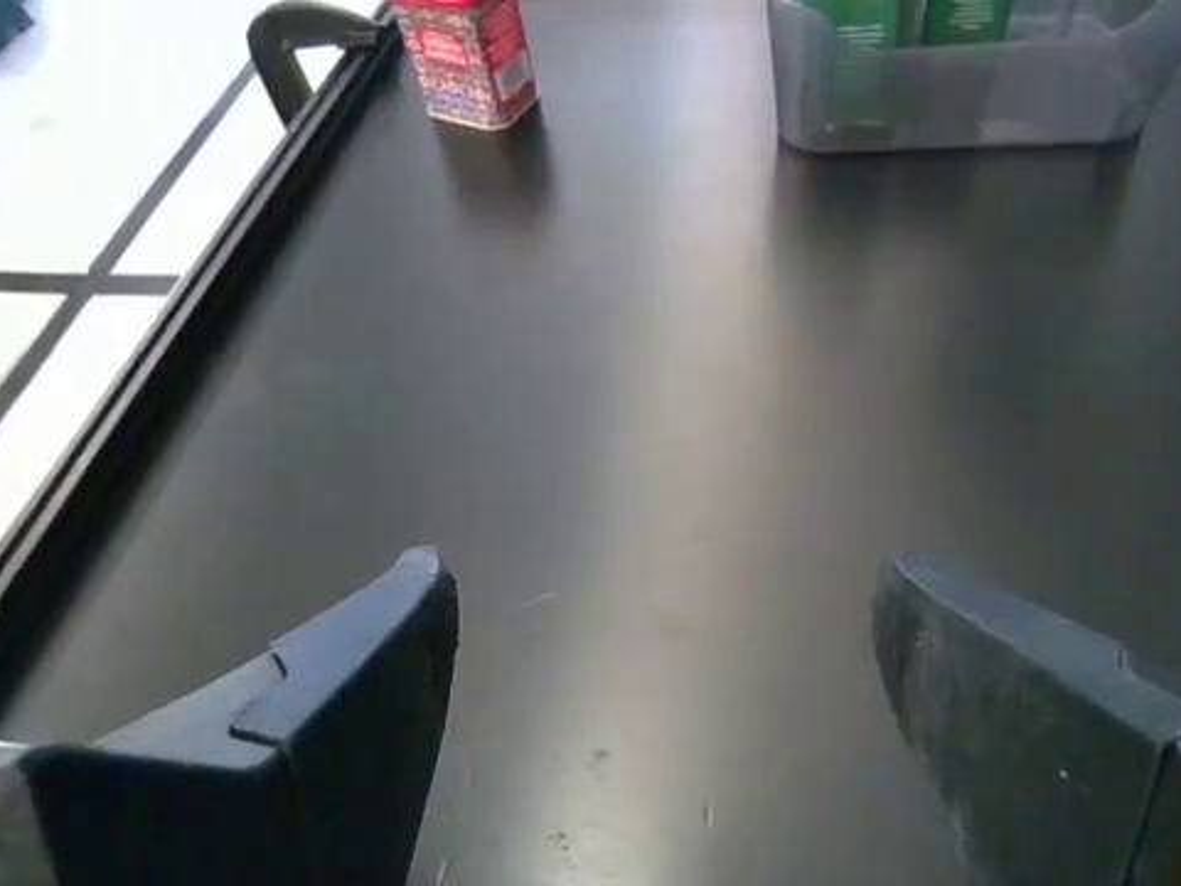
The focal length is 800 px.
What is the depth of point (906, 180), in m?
0.406
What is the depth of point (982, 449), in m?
0.306
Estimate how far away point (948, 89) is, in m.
0.387
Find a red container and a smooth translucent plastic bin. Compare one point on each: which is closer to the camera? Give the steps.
Red container: at (485, 65), depth: about 45.5 cm
Smooth translucent plastic bin: at (1059, 87), depth: about 37.6 cm
Comparison: 37.6 < 45.5
Closer: smooth translucent plastic bin
